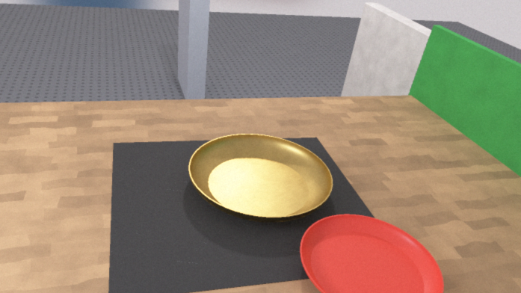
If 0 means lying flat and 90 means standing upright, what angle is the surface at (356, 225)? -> 41°
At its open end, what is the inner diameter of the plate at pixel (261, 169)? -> 255 mm
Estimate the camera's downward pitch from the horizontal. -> 30°
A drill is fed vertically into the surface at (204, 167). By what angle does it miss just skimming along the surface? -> 59°
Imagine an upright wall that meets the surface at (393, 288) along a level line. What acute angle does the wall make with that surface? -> 90°
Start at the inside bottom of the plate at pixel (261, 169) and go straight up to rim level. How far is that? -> 34 mm
